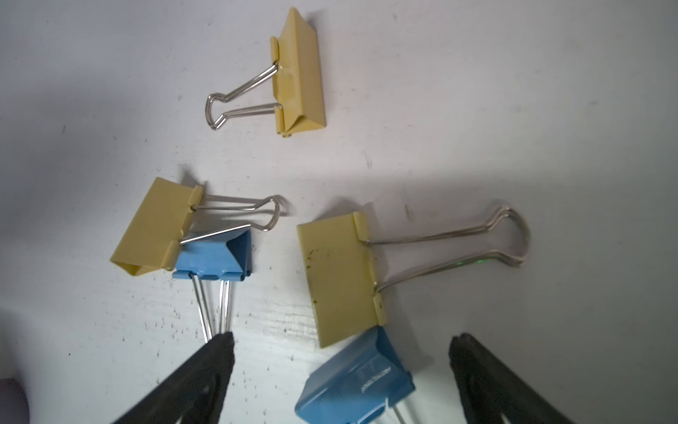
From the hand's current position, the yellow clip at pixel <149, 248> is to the left.
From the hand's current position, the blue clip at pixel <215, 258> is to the left.
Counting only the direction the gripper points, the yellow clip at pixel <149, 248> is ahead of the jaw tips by 0.04 meters.
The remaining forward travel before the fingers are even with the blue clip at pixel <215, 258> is 0.05 meters.
